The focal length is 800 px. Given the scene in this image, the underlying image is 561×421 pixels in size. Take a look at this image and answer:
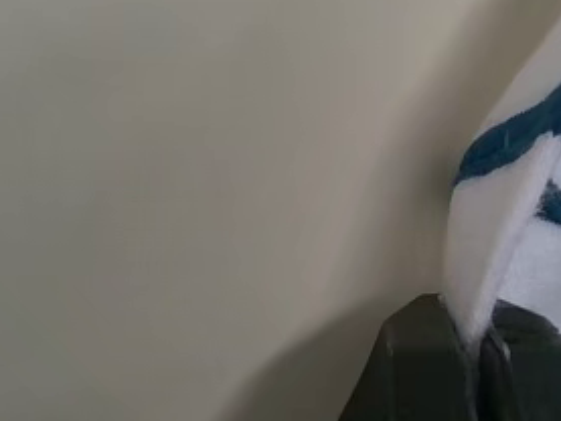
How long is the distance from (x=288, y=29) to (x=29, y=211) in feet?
0.137

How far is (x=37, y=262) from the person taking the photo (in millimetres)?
95

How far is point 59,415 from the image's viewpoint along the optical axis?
0.298ft

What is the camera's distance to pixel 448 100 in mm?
115

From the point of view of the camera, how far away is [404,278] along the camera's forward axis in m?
0.106

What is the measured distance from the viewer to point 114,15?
0.103 m

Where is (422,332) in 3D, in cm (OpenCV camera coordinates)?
(1.4, 1.2, 7.7)

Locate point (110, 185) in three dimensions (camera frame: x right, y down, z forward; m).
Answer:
(-0.020, -0.003, 0.099)

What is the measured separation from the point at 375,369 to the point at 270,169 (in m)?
0.039

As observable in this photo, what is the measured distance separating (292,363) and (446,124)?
0.041 m

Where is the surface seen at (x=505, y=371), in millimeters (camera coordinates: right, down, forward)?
(20, 15, 70)

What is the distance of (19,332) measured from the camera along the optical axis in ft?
0.303

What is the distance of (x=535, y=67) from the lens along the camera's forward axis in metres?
0.109

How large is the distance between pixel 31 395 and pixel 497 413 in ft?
0.169

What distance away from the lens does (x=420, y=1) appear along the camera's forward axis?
11.9 centimetres

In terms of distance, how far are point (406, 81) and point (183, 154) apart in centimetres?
3.5

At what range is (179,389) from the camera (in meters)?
0.095
